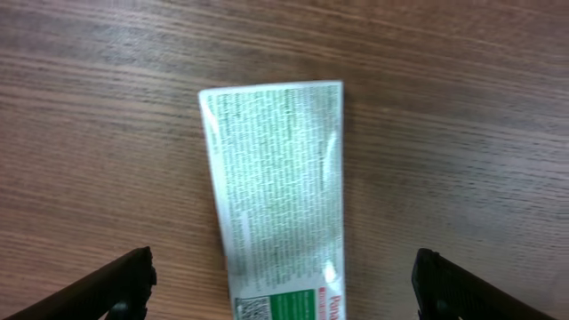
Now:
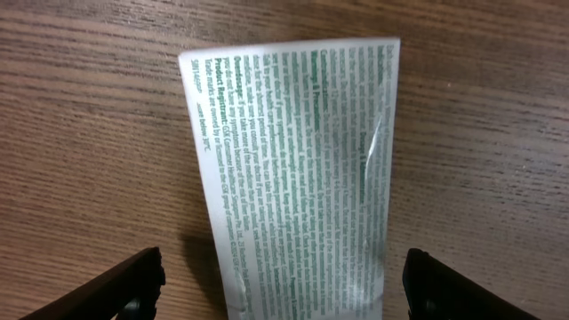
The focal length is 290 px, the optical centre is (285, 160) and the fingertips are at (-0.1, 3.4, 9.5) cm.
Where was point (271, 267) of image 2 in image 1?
[260, 238]
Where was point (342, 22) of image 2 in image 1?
[307, 67]
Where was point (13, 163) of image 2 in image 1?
[61, 169]
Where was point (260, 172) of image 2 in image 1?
[252, 169]
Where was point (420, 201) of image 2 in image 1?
[373, 195]
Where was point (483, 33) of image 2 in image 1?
[406, 74]
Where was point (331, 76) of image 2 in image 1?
[298, 105]
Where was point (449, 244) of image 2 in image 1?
[397, 230]
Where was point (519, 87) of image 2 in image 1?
[435, 111]
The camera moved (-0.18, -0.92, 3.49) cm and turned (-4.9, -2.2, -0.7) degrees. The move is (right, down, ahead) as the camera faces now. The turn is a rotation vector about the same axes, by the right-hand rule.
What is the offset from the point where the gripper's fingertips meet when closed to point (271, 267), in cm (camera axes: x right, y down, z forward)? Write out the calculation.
Same point in image 1: (260, 238)
Lens distortion: small
Without the rotation = (260, 238) rotated by (4.9, 2.2, 0.7) degrees = (271, 212)
Parallax in y = 212 − 267 = -55 px
Pixels from centre = 212 − 160 = 52 px
Depth = (focal length × move down − pixels from centre × move ahead) / parallax = (290 × (-0.92) − 52 × 3.49) / (-55) = (-266.8 − 181.48) / (-55) = -448.28 / (-55) = 8.2 cm
Right of the camera = (x − centre x) × depth / focal length = (271 − 285) × 8.2 / 290 = -0.4 cm
Down from the camera = (y − centre y) × depth / focal length = (267 − 160) × 8.2 / 290 = 3.0 cm
Offset = (right, down, depth) − fingertips = (-0.4, 3.0, 8.2) − (-0.1, 3.4, 9.5) = (-0.3, -0.4, -1.3) cm
Between the fingers? yes
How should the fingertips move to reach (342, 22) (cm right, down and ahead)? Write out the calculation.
Same point in image 1: (307, 67)
Lens distortion: small
Without the rotation = (307, 67) rotated by (4.9, 2.2, 0.7) degrees = (320, 39)
Parallax in x = 320 − 342 = -22 px
Pixels from centre = 320 − 285 = 35 px
Depth = (focal length × move right − pixels from centre × move ahead) / parallax = (290 × (-0.18) − 35 × 3.49) / (-22) = (-52.2 − 122.15) / (-22) = -174.35 / (-22) = 7.9 cm
Right of the camera = (x − centre x) × depth / focal length = (342 − 285) × 7.9 / 290 = 1.6 cm
Down from the camera = (y − centre y) × depth / focal length = (22 − 160) × 7.9 / 290 = -3.8 cm
Offset = (right, down, depth) − fingertips = (1.6, -3.8, 7.9) − (-0.1, 3.4, 9.5) = (1.7, -7.2, -1.6) cm
Between the fingers? no
